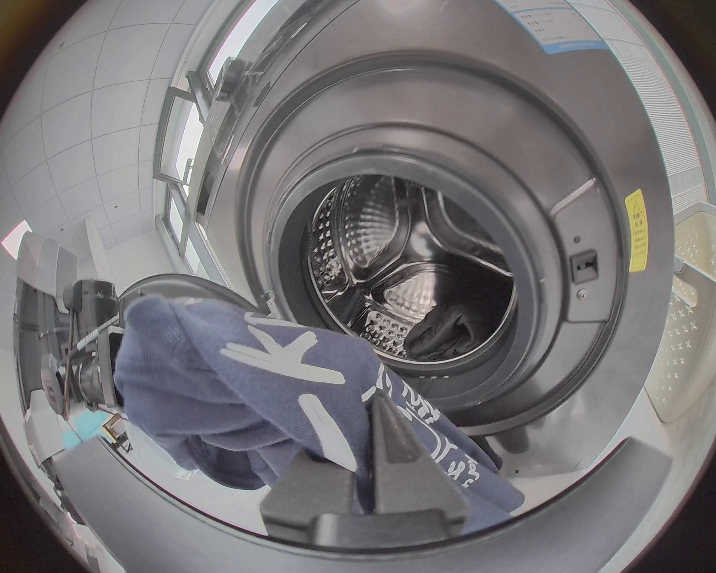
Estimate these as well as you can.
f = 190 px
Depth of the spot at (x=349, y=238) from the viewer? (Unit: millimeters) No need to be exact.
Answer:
530
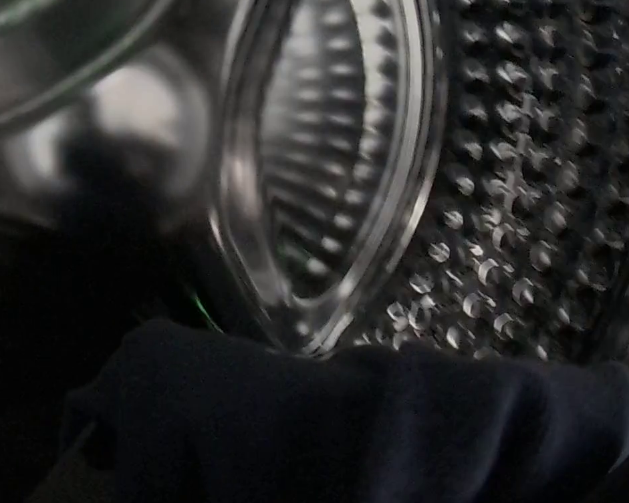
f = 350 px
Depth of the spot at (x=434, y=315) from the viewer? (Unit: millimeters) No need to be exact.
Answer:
298
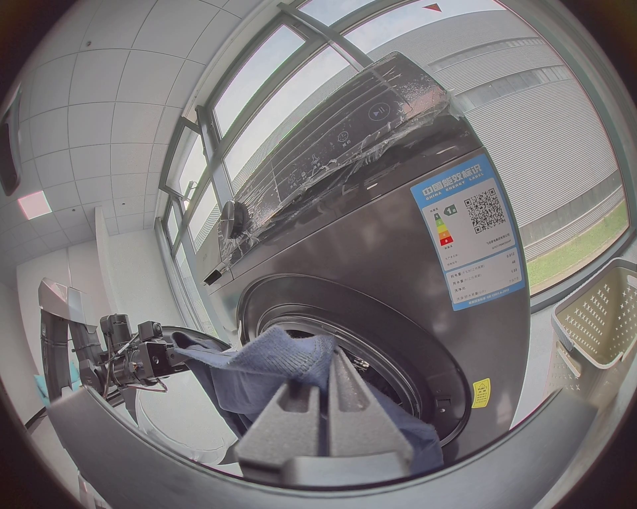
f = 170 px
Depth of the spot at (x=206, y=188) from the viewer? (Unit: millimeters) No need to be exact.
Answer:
1612
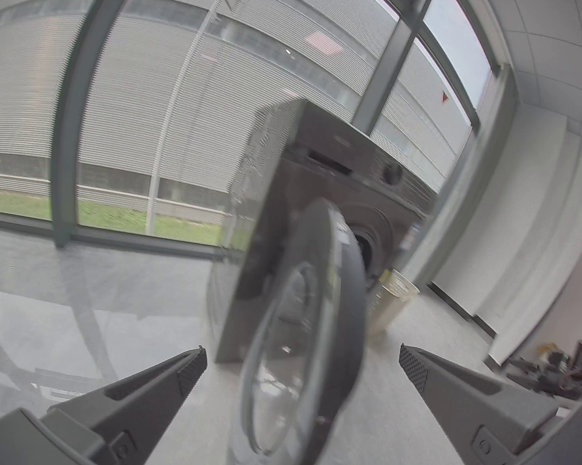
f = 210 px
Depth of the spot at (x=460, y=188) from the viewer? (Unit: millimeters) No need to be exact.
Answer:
1673
